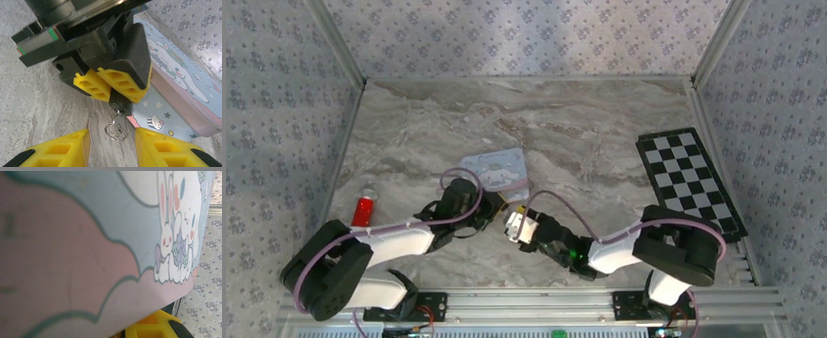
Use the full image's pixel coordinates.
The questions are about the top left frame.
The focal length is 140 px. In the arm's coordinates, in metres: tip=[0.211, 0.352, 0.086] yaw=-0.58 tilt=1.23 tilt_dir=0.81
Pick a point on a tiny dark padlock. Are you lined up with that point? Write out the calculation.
Tiny dark padlock: pixel (120, 101)
Spot straight below the gripper: (83, 158)
Offset right in the image ≈ 0.009 m
Offset up in the image ≈ 0.032 m
Image right, in the arm's axes = (cos(yaw), sin(yaw)) = (cos(-0.58), sin(-0.58)) = (0.836, -0.548)
Image up, in the arm's axes = (-sin(yaw), cos(yaw)) = (0.548, 0.836)
Move = offset right * image right + offset up * image up = 0.009 * (0.836, -0.548) + 0.032 * (0.548, 0.836) = (0.025, 0.022) m
New position = tip + move = (0.211, 0.352) + (0.025, 0.022) = (0.236, 0.374) m
Distance to move = sqrt(0.025^2 + 0.022^2) = 0.033 m
Lined up (within 0.02 m)? 0.033 >= 0.02, so no
